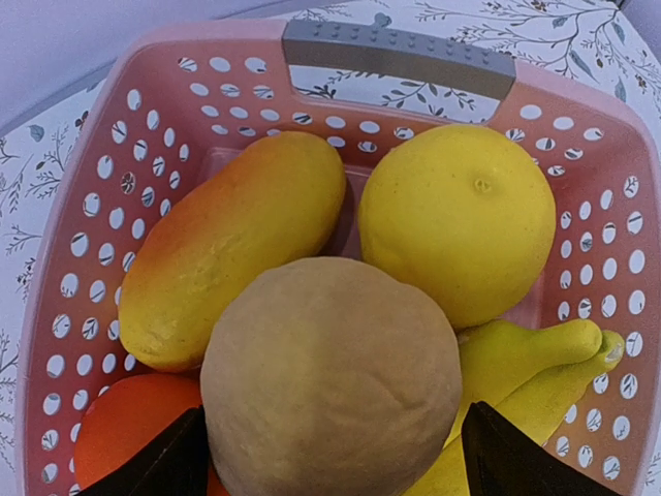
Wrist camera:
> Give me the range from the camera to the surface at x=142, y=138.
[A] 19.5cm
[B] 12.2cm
B
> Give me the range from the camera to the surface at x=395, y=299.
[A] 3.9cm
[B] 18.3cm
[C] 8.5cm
C
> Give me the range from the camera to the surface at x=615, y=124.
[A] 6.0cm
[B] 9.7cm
B
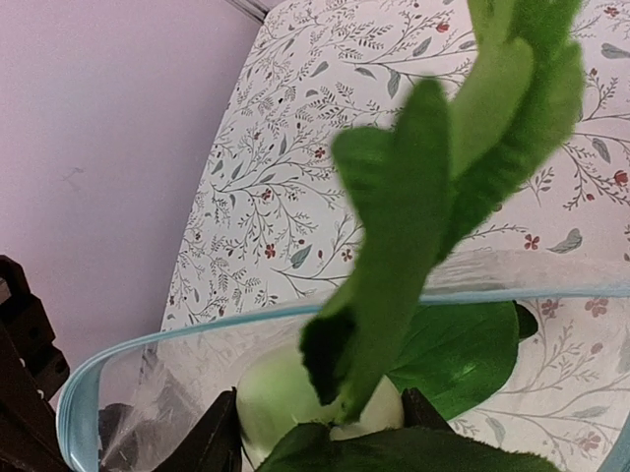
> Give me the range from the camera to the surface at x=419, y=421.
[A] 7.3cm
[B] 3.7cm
A
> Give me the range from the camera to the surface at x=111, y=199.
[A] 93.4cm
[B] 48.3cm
B
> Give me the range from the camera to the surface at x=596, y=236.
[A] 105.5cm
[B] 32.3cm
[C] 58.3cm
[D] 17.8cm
D
